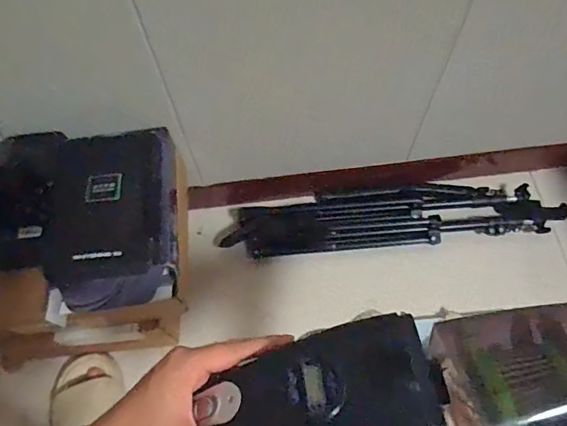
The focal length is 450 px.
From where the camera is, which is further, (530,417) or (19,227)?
(19,227)

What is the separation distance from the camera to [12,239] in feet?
1.963

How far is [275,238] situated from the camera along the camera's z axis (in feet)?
2.963

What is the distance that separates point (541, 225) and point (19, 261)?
911mm

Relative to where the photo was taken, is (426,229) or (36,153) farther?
(426,229)

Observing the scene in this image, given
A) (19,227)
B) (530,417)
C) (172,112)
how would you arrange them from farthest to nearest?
(172,112), (19,227), (530,417)

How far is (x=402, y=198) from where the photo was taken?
89.5 centimetres

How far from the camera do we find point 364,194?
0.920m

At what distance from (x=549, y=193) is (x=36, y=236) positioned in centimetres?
94.3

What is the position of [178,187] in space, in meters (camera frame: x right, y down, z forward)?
(-0.172, -0.042, 0.736)

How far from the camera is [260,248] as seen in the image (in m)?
0.894

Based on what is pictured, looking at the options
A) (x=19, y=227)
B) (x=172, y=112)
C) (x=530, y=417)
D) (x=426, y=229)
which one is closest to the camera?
(x=530, y=417)

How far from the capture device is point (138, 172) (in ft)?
1.972

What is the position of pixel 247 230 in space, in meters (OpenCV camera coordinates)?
(-0.071, 0.036, 0.886)

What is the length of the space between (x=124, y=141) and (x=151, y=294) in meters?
0.212

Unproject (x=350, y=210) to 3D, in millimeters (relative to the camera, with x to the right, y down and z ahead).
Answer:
(137, -5, 918)

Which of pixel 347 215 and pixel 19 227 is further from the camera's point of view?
pixel 347 215

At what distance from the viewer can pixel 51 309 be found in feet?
1.869

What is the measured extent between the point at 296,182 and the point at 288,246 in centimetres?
13.4

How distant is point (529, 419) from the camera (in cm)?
28.0

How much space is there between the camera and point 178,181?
0.729 m

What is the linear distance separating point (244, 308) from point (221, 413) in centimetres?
59.7

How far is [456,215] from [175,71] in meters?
0.595
